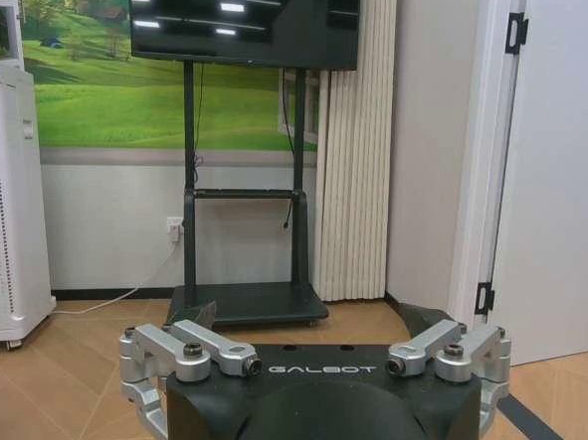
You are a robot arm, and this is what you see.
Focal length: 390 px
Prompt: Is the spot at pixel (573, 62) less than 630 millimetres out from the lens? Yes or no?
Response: No.

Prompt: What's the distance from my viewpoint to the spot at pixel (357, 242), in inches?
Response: 79.0 inches.

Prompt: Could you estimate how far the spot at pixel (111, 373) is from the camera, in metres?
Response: 1.352 metres.

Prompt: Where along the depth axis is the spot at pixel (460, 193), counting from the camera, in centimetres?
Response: 143.3 centimetres.

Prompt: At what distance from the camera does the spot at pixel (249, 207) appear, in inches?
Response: 80.0 inches.

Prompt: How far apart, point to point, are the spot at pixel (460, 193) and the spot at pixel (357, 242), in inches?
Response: 26.6 inches.

